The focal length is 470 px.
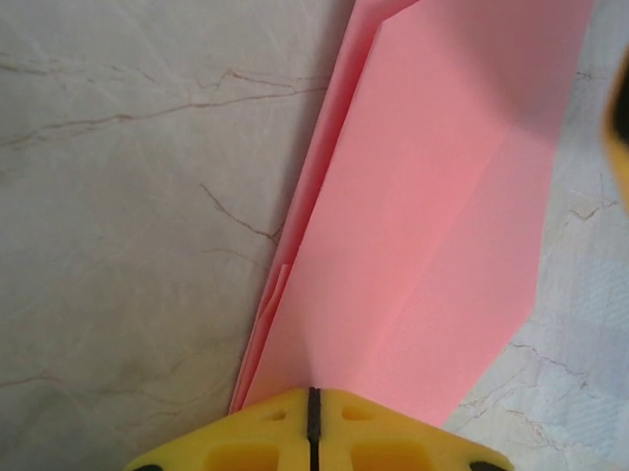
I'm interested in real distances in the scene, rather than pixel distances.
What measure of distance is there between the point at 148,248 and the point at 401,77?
2.27 inches

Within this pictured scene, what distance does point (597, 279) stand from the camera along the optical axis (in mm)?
200

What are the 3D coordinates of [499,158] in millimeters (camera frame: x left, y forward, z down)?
(-49, 123, -20)

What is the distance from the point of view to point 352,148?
8.7 centimetres

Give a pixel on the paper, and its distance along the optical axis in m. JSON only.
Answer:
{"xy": [446, 191], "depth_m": 0.109}

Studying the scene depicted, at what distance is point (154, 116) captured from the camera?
0.062 meters

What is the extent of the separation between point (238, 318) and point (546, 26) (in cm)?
11.3

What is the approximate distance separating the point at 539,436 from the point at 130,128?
204 millimetres

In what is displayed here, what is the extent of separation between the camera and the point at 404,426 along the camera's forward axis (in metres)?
0.072

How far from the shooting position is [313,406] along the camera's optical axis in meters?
0.079

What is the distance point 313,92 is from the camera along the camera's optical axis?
0.260 feet

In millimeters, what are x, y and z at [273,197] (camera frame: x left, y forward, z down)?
(7, 78, -6)

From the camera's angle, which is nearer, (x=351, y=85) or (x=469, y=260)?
(x=351, y=85)

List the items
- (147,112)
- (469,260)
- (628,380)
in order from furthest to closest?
1. (628,380)
2. (469,260)
3. (147,112)

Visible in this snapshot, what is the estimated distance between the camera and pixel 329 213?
0.086m

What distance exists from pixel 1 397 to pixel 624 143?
8.9cm

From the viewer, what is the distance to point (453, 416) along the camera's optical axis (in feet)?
0.454

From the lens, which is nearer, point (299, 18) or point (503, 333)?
point (299, 18)
